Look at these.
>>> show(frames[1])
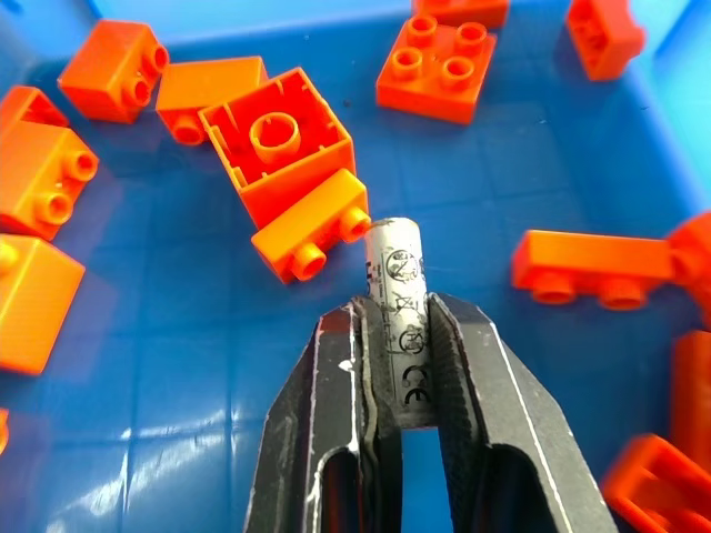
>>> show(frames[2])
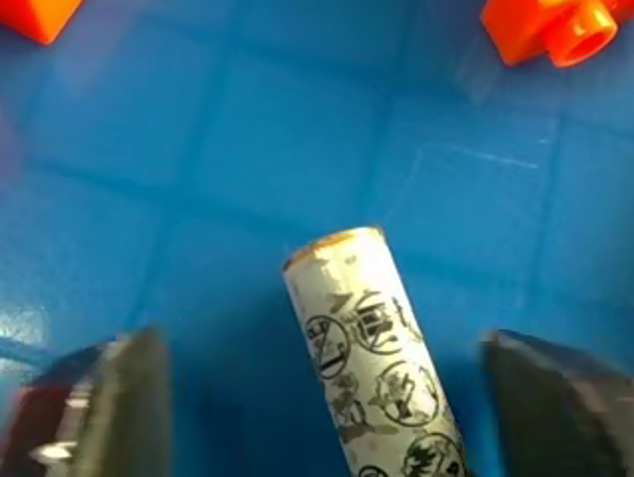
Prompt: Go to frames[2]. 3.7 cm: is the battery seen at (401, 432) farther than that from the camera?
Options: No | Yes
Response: Yes

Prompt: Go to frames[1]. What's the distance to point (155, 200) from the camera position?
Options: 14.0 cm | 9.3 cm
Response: 14.0 cm

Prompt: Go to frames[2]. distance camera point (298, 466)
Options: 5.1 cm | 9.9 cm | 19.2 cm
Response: 9.9 cm

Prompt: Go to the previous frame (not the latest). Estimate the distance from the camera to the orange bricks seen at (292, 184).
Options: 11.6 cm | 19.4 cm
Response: 11.6 cm

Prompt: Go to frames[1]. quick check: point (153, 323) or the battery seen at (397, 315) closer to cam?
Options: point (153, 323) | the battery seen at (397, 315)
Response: the battery seen at (397, 315)

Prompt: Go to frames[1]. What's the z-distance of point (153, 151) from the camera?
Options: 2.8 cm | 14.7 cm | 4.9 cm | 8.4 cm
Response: 14.7 cm

